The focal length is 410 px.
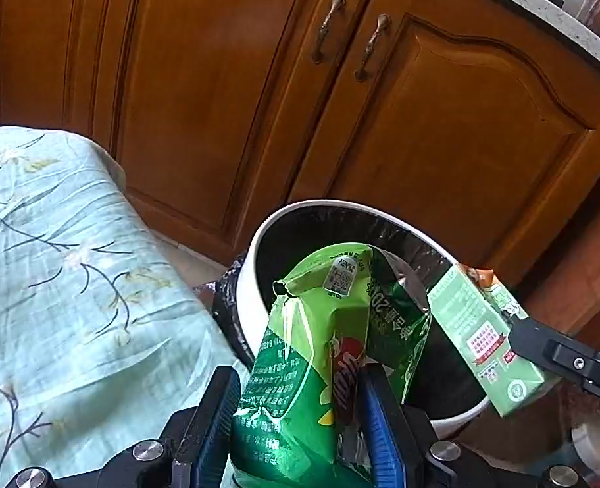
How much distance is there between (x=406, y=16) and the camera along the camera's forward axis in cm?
48.9

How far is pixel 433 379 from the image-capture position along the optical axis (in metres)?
0.317

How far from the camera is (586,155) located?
0.496m

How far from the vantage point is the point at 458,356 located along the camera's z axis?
300 millimetres

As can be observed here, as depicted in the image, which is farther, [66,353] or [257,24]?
[257,24]

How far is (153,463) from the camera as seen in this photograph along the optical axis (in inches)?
2.68

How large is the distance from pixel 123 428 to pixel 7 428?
60 mm

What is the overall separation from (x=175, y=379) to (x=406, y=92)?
20.15 inches

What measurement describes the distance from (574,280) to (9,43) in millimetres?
1265

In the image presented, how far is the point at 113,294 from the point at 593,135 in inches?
25.04

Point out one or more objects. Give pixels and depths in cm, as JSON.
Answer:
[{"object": "floral tablecloth", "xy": [19, 334], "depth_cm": 17.9}, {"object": "crumpled glossy green snack can", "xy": [315, 367], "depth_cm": 9.8}]

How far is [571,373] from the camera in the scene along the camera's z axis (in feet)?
0.487

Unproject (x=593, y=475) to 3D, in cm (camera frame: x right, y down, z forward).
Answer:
(60.2, 45.3, 56.0)

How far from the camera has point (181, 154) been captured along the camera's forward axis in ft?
2.375

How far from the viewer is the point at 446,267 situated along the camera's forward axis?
1.078ft

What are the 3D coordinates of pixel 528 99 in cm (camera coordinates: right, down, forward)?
(32.8, -21.4, 49.4)

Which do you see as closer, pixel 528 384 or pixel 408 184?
pixel 528 384

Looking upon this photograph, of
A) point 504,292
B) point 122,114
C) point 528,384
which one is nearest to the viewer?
point 528,384
